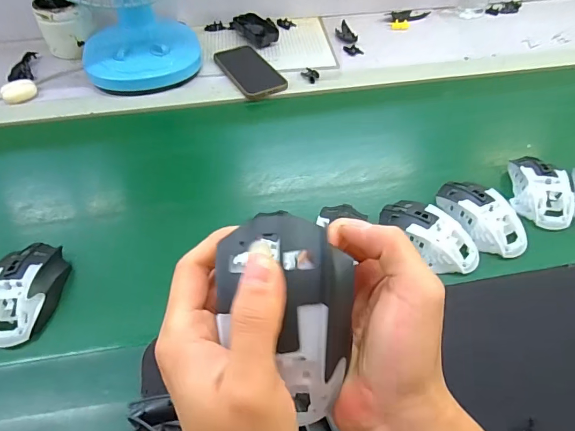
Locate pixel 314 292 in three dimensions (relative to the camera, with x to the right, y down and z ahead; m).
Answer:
(0.012, 0.036, 0.191)

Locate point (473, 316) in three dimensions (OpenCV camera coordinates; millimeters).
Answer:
(187, 101, 414)

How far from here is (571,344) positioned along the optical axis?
0.389m

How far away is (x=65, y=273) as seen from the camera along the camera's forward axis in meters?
0.437

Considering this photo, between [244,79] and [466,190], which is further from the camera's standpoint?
[244,79]

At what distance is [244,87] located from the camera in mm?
684

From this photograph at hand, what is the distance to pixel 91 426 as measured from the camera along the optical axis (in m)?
0.336

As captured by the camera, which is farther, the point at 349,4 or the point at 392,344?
the point at 349,4

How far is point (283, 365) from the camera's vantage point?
19.0 cm

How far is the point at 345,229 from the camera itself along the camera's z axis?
0.223 metres

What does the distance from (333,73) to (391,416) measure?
24.68 inches

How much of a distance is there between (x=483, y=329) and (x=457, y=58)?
0.541 meters

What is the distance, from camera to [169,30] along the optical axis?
2.391 ft

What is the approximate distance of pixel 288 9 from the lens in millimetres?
860

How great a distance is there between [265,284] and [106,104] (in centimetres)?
60.6

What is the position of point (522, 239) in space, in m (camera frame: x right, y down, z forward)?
(0.265, 0.027, 0.464)

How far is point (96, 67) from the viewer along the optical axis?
66.5 cm

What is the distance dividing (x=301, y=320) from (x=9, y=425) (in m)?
0.315

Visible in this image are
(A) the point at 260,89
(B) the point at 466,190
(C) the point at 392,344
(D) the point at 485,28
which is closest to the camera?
(C) the point at 392,344

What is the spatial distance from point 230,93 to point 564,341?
0.556 metres

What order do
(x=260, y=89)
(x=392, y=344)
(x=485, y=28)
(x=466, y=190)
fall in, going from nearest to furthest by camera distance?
(x=392, y=344) → (x=466, y=190) → (x=260, y=89) → (x=485, y=28)

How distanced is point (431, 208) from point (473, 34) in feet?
1.751

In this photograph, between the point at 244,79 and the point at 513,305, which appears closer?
the point at 513,305
